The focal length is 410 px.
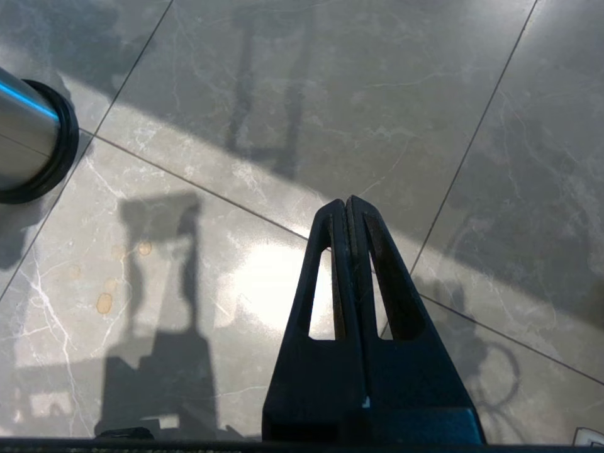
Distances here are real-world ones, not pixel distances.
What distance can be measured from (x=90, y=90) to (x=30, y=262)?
31.7cm

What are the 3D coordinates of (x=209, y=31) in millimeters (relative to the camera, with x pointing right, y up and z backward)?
(-164, 346, -719)

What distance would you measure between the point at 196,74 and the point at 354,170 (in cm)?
32.6

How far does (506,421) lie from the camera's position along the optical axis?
1.897 ft

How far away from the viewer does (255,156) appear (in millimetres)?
678

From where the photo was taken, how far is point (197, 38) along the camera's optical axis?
2.358ft

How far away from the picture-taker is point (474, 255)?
616 mm

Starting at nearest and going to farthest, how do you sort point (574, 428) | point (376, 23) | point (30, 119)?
point (574, 428)
point (30, 119)
point (376, 23)

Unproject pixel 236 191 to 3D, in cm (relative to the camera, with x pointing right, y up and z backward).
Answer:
(-10.8, 5.8, -67.2)

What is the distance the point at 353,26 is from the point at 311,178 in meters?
0.282

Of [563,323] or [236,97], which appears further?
[236,97]

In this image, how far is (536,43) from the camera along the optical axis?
2.157ft

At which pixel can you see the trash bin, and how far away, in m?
[4,139], 0.594 m

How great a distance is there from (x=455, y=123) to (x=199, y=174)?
0.432 m

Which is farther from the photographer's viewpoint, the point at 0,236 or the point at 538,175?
the point at 0,236

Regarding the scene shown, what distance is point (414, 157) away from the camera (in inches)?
25.59

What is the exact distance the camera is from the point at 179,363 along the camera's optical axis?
64.0 centimetres

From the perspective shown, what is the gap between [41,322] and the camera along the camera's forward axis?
2.202 ft
